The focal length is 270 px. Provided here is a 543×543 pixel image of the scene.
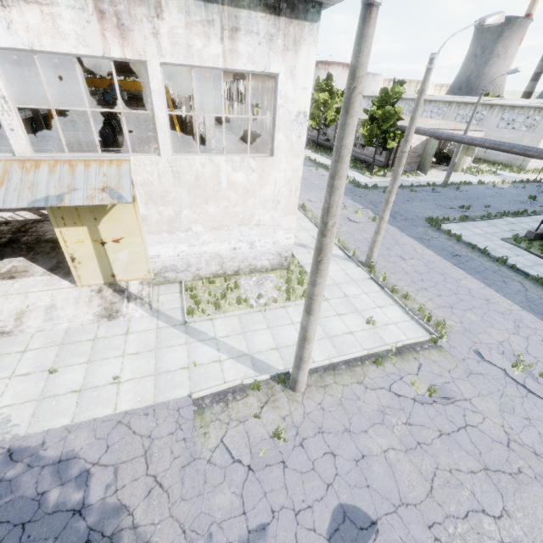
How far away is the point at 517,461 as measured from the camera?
6.98m

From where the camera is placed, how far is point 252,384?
26.2 ft

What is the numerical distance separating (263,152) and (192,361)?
11.4 metres

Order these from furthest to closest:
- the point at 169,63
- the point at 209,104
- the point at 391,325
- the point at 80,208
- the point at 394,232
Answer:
the point at 394,232 → the point at 209,104 → the point at 391,325 → the point at 80,208 → the point at 169,63

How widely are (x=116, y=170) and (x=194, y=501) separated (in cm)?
935

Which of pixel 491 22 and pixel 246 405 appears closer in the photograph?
pixel 246 405

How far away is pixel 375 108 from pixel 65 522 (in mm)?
35695

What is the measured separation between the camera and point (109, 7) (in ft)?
23.4

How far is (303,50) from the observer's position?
8961mm

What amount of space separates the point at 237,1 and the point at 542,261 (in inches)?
811

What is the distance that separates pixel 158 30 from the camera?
766cm

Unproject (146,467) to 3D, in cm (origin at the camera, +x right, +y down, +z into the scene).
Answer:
(-294, 459, 638)

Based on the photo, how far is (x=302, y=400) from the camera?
26.3ft

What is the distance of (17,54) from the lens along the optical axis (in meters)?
20.6

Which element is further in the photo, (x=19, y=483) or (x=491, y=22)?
(x=491, y=22)

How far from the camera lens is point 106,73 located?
50562 millimetres

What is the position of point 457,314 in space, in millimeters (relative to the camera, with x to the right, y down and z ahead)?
(8049, 1852, 11734)

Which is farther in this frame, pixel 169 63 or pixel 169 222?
pixel 169 222

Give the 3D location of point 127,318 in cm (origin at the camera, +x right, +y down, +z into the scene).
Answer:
(-545, 179, 1030)

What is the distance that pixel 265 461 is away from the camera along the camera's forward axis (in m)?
6.56

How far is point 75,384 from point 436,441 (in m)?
10.3

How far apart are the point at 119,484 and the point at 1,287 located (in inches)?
376

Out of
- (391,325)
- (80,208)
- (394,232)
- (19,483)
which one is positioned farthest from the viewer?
(394,232)
